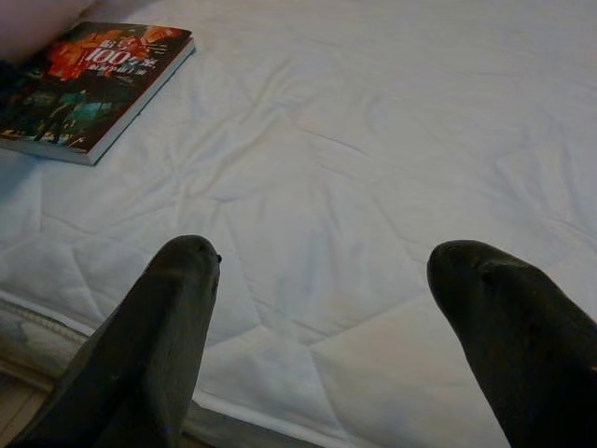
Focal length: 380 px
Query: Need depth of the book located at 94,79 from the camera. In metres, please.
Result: 0.372
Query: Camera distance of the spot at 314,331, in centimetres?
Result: 24.7
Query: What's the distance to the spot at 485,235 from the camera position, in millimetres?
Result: 273
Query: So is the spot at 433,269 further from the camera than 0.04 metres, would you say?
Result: Yes.
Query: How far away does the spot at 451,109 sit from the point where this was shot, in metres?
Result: 0.364
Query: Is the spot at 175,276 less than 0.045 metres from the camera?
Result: No.
